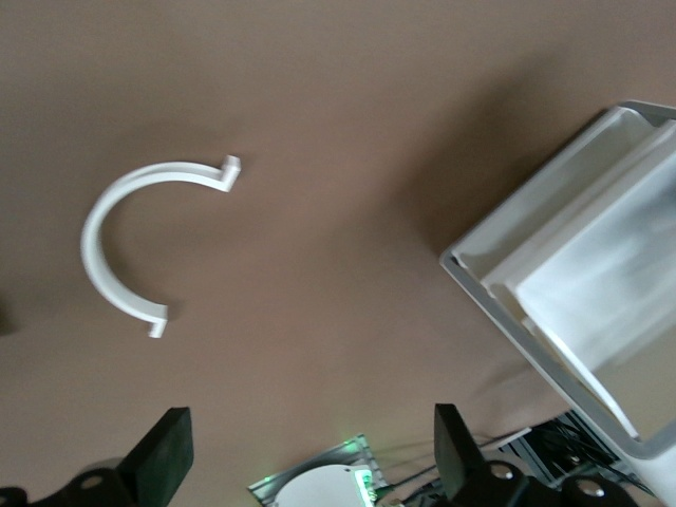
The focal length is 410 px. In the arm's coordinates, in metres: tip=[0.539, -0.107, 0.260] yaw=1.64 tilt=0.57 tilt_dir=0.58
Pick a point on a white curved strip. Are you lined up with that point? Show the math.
White curved strip: at (222, 179)
Where the gripper would land: (241, 178)
Error right in the picture ≈ -0.017 m
Error up in the picture ≈ 0.007 m
Picture right, in the arm's axes = (cos(yaw), sin(yaw)) = (cos(1.64), sin(1.64)) = (-0.069, 0.998)
Picture up, in the arm's axes = (-sin(yaw), cos(yaw)) = (-0.998, -0.069)
Move = error right × picture right + error up × picture up = -0.017 × (-0.069, 0.998) + 0.007 × (-0.998, -0.069) = (-0.006, -0.017) m
Target = tip + move = (0.539, -0.107) + (-0.006, -0.017) = (0.533, -0.124) m
Length of the move = √((-0.006)² + (-0.017)²) = 0.018 m
Lined up (within 0.02 m)? 0.018 < 0.02, so yes
